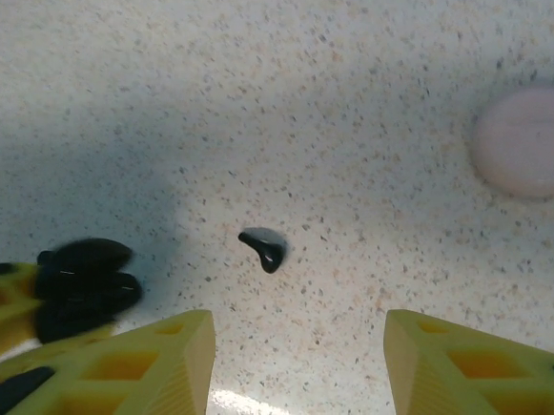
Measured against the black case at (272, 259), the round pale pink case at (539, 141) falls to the right in the image.
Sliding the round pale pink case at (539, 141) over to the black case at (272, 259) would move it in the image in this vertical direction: down.
